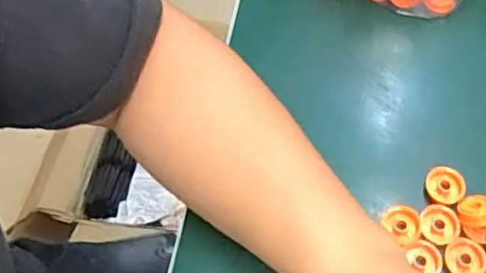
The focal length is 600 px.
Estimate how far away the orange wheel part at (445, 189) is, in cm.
40.6
